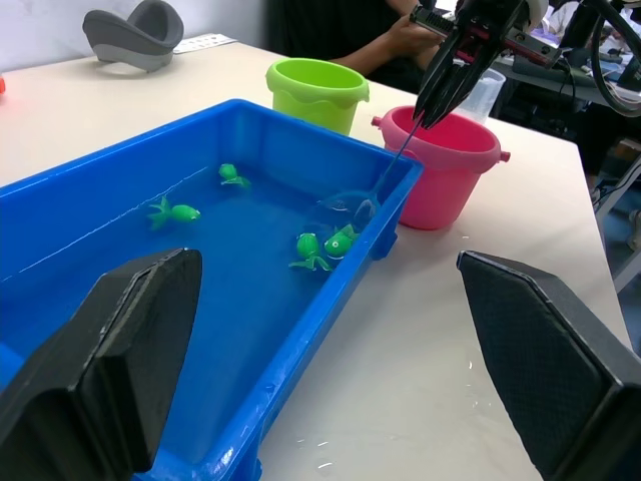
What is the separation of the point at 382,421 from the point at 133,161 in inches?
8.95

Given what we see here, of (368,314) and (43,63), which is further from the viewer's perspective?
(43,63)

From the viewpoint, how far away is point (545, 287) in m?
0.069

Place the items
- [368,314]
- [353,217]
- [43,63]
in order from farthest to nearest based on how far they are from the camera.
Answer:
1. [43,63]
2. [353,217]
3. [368,314]

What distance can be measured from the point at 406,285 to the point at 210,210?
167mm

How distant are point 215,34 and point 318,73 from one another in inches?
20.25

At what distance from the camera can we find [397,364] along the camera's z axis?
0.237 meters

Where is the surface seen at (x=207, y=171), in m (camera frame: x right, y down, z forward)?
(-0.099, -0.060, 0.347)

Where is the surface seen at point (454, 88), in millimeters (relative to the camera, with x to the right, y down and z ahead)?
(104, -117, 303)

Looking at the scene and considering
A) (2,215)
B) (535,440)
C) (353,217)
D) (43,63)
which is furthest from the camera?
(43,63)

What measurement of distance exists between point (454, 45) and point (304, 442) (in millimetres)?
291

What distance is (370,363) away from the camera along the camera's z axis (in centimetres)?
23.4

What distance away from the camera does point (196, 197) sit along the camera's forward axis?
13.06 inches

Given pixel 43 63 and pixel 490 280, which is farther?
pixel 43 63

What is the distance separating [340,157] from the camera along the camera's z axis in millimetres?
321

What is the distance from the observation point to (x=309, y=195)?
1.150ft

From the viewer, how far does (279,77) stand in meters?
0.386

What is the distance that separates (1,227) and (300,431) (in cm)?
19.4

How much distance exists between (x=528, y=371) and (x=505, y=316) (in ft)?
0.037

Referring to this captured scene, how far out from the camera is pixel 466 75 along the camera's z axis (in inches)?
11.71

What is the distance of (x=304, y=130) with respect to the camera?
0.329 m

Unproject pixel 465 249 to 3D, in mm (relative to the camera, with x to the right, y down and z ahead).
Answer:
(132, 9, 354)

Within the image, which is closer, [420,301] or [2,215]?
[2,215]
